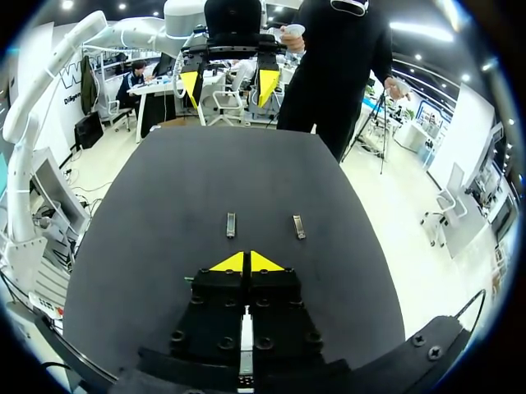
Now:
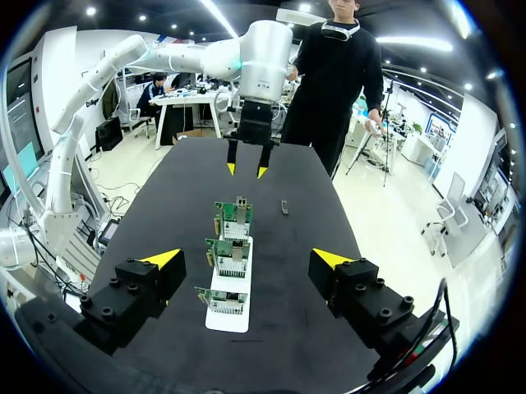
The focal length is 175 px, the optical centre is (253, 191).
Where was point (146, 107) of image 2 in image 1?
[125, 98]
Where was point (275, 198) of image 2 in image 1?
[281, 210]
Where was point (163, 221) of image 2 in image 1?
[124, 257]
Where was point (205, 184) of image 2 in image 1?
[179, 194]
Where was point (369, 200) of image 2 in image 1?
[367, 189]
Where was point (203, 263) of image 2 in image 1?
hidden
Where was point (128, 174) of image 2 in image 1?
[108, 172]
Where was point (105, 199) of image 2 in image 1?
[84, 204]
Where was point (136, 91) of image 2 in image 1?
[115, 82]
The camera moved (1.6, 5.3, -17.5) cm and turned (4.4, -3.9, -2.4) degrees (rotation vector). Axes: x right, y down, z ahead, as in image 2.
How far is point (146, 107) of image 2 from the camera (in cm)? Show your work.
In image 1: (125, 98)
Lens distortion: too large to triangulate
Depth by eye ~ 221.6 cm
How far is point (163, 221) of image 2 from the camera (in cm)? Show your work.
In image 1: (124, 257)
Lens distortion: too large to triangulate
Depth by eye ~ 42.4 cm
